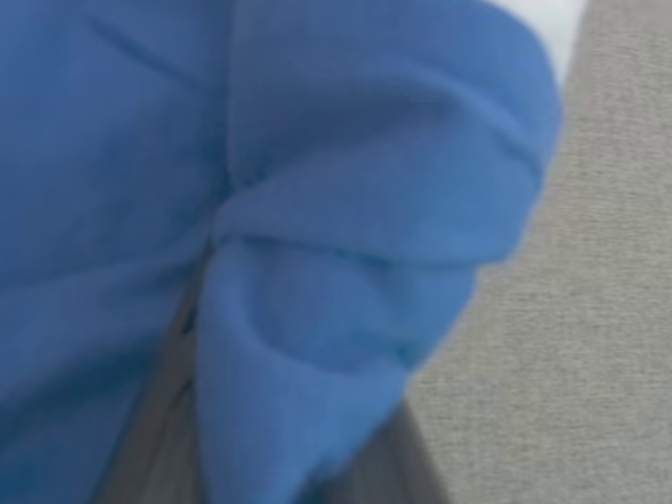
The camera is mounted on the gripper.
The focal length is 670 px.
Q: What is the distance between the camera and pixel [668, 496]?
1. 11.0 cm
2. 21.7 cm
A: 2
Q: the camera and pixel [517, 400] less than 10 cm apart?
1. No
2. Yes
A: 1
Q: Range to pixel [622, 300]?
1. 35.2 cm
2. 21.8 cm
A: 2
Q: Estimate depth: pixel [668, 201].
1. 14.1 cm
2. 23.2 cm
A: 2
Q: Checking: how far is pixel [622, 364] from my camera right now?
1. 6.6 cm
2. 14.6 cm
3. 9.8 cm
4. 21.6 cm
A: 4
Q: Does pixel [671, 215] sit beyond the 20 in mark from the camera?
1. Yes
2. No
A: 2
